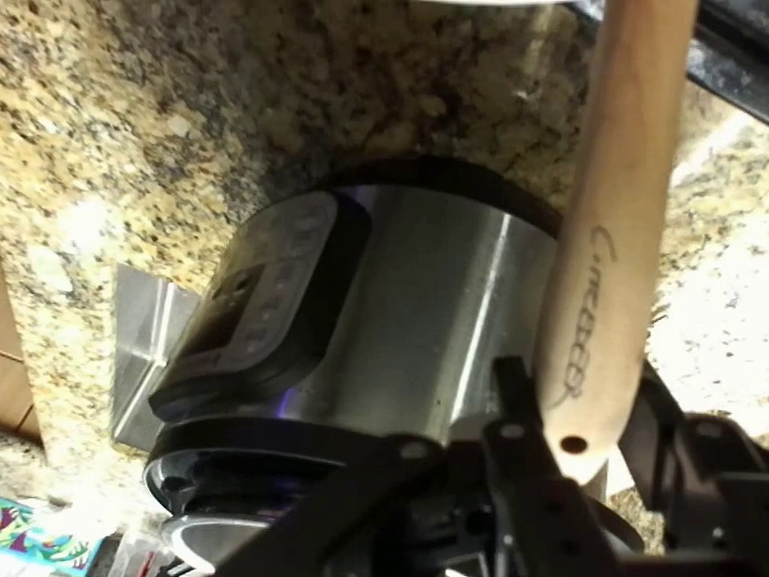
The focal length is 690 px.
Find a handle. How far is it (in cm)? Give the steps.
Location: (600, 294)
Edge pixels: (563, 227), (659, 245)
Size in the image = √((659 - 563)² + (245 - 227)²) = 98 px
True size ≈ 2.1 cm
Distance = focal length · true size / size in the image = 690 · 2.1 / 98 = 14.8 cm
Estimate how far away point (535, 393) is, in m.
0.148
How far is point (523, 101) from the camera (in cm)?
34.0
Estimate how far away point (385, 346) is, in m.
0.295
